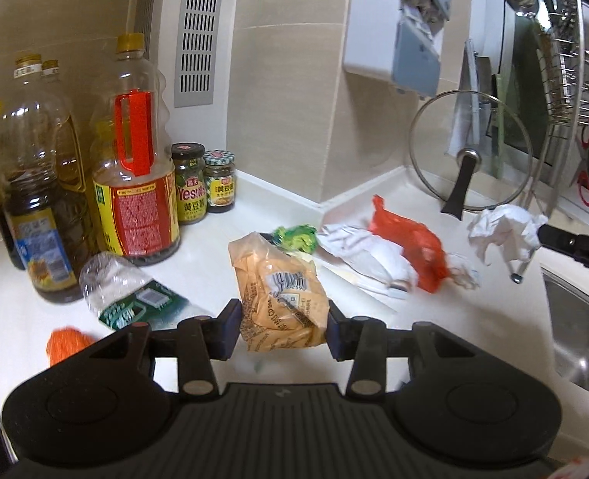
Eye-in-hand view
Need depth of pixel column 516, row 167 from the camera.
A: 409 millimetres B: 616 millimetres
B: 616 millimetres
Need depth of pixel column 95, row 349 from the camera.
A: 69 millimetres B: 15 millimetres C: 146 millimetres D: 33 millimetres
A: 69 millimetres
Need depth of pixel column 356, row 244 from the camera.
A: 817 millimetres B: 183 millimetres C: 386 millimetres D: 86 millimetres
C: 386 millimetres
